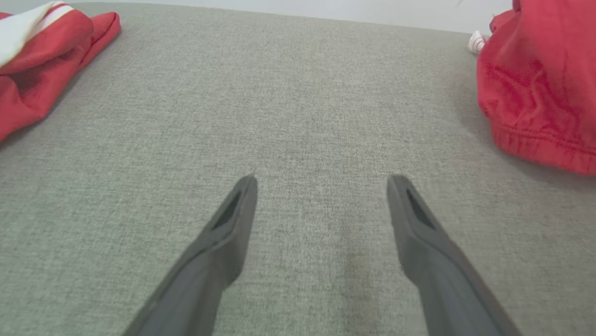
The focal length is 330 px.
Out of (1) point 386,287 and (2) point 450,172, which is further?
(2) point 450,172

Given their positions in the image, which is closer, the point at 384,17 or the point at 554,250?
the point at 554,250

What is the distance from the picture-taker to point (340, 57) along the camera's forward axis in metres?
0.285

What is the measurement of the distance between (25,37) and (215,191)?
0.172 meters

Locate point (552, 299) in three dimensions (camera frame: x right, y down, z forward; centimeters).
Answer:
(11.8, 6.1, 13.7)

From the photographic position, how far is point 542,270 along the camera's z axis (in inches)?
5.76

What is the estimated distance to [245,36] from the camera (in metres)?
0.316

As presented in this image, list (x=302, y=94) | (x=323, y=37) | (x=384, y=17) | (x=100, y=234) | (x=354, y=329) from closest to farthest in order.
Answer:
1. (x=354, y=329)
2. (x=100, y=234)
3. (x=302, y=94)
4. (x=323, y=37)
5. (x=384, y=17)

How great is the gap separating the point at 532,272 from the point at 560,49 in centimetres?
11.6

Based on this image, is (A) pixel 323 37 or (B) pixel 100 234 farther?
(A) pixel 323 37

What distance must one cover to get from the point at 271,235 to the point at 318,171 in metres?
0.047

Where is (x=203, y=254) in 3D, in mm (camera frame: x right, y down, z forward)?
(-22, 21, 78)

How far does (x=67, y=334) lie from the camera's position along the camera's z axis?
12.4 cm

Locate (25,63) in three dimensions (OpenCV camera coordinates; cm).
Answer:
(-16.8, -6.5, 20.5)

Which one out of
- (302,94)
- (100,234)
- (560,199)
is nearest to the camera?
(100,234)

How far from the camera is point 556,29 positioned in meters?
0.163

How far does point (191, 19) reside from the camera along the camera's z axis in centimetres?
34.9

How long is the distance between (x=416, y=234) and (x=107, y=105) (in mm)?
216

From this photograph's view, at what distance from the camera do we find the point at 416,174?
7.25 inches

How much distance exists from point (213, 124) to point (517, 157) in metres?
0.195

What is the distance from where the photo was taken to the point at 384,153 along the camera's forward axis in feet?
0.638

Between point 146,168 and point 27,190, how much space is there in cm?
5.9

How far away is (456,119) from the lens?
223 millimetres
